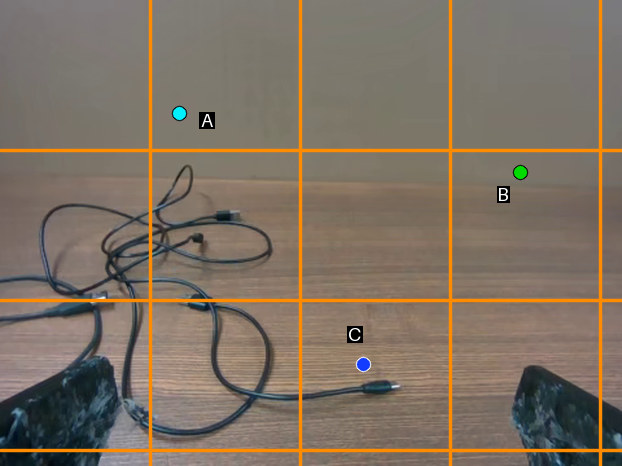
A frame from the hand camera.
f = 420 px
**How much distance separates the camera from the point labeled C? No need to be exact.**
About 321 mm

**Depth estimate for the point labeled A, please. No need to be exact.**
About 572 mm

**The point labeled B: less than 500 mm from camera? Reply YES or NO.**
NO

